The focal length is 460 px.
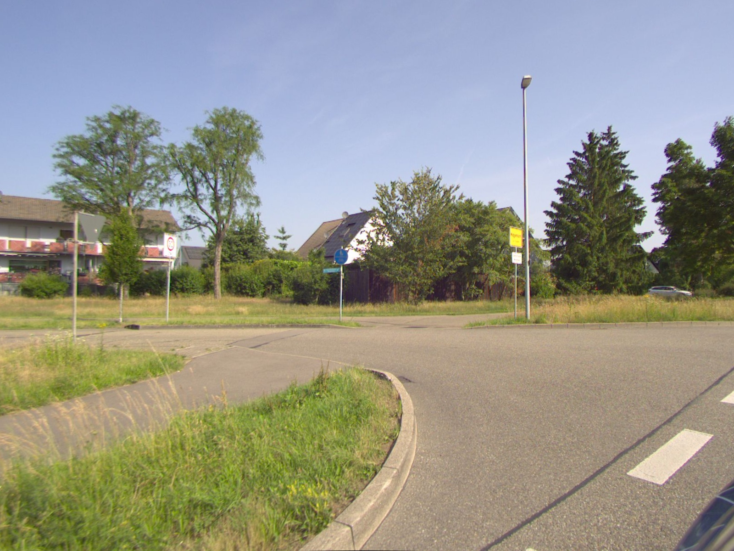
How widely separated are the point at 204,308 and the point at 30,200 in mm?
32650

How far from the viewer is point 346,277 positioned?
29.5 meters

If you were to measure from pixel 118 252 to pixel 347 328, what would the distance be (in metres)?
10.2

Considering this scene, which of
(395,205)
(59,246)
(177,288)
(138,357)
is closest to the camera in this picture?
(138,357)

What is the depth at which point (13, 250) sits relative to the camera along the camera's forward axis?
39985mm

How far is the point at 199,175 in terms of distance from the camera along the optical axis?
3434 cm

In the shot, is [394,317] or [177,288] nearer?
[394,317]

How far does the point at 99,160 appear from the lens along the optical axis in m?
34.1

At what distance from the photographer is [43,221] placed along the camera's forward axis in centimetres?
4123

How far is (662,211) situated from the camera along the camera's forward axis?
28148 mm

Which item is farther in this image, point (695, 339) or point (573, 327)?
point (573, 327)

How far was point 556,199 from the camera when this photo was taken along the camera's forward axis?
4144 centimetres

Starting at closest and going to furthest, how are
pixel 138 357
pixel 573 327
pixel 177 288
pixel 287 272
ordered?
pixel 138 357 → pixel 573 327 → pixel 287 272 → pixel 177 288

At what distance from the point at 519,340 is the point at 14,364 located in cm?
1017

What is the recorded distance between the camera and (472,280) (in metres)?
31.8

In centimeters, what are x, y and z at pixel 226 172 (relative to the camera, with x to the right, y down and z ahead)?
(-940, -660, 3030)

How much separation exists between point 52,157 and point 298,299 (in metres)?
20.9

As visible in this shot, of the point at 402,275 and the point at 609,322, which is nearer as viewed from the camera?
the point at 609,322

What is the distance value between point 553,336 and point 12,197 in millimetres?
51152

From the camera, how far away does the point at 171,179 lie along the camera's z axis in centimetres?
3096

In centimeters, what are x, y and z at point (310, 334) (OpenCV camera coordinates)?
(-171, 170, 1384)

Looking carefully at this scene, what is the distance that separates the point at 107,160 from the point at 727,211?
39089 mm

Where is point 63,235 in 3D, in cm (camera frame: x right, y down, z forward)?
(-2929, -368, 4374)
